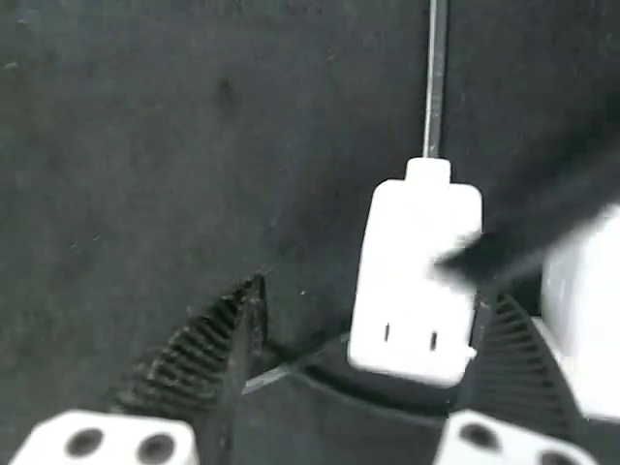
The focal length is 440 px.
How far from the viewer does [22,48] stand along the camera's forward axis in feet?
0.379

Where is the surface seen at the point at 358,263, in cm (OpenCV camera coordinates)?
(1.6, 1.1, 13.3)

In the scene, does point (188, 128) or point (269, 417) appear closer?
point (188, 128)

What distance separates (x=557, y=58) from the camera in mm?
117

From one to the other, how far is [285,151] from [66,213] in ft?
0.222

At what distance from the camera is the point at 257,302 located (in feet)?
0.379

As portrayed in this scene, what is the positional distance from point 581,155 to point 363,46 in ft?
0.224

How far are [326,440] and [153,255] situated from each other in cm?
8.7

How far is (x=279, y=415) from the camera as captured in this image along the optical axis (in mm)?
151

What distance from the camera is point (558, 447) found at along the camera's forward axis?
0.072m

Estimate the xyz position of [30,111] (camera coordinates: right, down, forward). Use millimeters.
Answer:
(-75, -31, 121)

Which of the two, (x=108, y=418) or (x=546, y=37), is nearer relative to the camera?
(x=108, y=418)

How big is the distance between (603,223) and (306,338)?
89mm

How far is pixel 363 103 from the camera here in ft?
0.387

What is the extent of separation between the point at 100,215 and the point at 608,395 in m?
0.146

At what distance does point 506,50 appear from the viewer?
115 millimetres

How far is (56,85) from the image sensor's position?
11.8cm

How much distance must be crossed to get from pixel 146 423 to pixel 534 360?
0.077 m

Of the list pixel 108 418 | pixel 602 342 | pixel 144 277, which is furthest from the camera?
pixel 144 277

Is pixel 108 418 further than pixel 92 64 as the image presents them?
No

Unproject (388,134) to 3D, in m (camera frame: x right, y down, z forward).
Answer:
(0.023, -0.025, 0.121)

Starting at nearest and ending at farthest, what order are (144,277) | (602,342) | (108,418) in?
(108,418), (602,342), (144,277)

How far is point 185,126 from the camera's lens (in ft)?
0.398
